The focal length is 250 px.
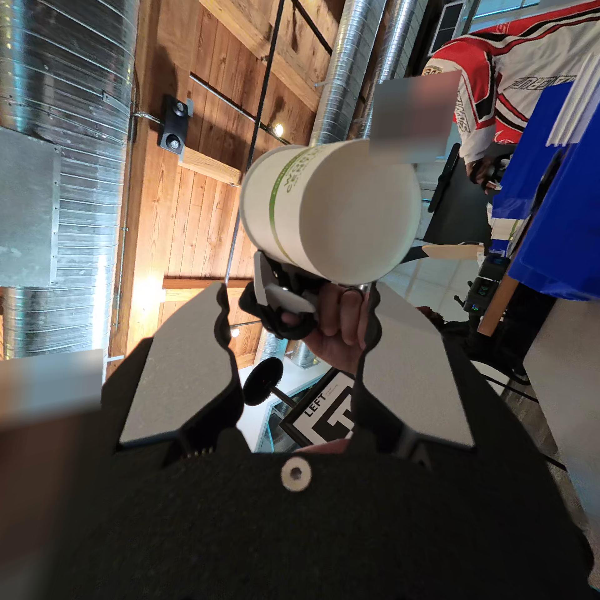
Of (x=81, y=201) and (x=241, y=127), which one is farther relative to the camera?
(x=241, y=127)

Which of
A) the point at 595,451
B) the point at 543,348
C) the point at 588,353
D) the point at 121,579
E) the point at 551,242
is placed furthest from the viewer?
the point at 543,348

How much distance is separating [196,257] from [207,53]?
183.8 centimetres

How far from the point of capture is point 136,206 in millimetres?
1834

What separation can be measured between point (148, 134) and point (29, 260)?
1.051m

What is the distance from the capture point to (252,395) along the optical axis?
1.816 metres

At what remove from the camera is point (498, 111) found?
3.092 ft

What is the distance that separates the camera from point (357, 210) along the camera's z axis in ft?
0.387

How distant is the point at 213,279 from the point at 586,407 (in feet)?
10.524

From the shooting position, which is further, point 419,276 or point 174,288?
point 419,276

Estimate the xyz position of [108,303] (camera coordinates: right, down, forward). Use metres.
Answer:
(-1.202, 0.025, 1.581)

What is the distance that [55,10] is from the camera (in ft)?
3.427

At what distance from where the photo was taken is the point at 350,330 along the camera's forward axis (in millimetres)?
248

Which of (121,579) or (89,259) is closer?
(121,579)

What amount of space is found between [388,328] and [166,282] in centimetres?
286.1

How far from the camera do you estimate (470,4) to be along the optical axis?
374.6 centimetres

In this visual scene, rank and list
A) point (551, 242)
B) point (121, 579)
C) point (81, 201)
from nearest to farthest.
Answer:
point (121, 579) → point (551, 242) → point (81, 201)

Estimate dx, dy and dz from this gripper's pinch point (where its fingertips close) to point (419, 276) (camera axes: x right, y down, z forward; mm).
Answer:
(2379, -453, 4853)

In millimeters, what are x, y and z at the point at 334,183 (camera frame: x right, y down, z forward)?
(15, -52, 111)

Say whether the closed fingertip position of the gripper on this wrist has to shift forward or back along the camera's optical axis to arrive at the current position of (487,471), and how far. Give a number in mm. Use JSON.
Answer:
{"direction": "back", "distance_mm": 90}

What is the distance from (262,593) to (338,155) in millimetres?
129

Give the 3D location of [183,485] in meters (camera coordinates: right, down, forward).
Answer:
(-0.022, 0.035, 0.047)

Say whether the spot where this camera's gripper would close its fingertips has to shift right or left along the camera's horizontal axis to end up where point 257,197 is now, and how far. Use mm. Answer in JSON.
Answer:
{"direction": "left", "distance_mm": 27}

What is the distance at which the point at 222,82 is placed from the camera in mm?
2381

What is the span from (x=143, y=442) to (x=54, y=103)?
177.2cm

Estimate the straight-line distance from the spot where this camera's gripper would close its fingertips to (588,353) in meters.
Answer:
0.378

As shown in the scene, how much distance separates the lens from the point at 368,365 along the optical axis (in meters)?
0.078
